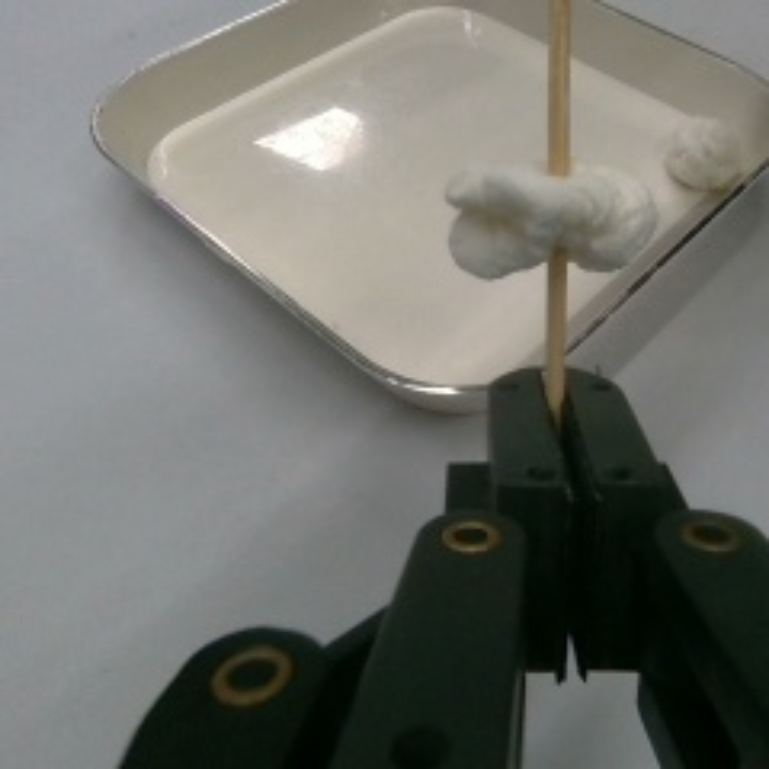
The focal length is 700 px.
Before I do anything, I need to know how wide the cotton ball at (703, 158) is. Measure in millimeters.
20 mm

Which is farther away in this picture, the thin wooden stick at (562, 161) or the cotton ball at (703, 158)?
The cotton ball

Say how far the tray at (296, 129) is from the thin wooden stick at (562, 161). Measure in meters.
0.132 m

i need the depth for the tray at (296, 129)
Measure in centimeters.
20.9 cm

